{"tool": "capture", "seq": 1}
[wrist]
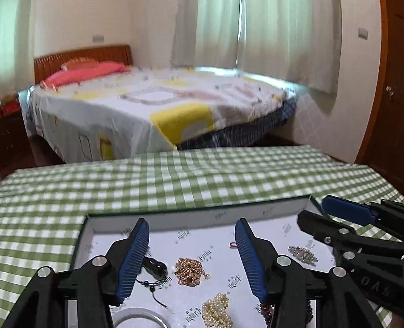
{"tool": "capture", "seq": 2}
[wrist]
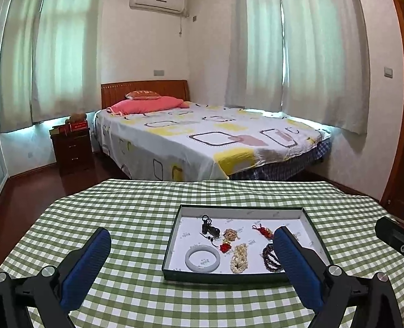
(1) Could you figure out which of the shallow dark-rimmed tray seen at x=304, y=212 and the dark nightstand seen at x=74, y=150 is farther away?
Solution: dark nightstand
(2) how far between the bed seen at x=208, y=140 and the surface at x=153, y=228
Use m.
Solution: 0.569
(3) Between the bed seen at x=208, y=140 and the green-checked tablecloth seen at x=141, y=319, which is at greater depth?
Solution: bed
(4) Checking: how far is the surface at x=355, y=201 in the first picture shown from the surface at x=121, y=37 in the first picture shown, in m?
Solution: 3.014
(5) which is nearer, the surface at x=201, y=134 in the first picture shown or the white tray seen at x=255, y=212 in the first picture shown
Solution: white tray seen at x=255, y=212 in the first picture shown
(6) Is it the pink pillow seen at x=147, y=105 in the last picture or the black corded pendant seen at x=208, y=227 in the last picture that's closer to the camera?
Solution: black corded pendant
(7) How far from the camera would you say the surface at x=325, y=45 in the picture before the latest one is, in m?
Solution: 1.086
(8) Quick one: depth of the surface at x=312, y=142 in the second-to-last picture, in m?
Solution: 1.562
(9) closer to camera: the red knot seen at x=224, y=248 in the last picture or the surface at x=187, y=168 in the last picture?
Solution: red knot seen at x=224, y=248 in the last picture
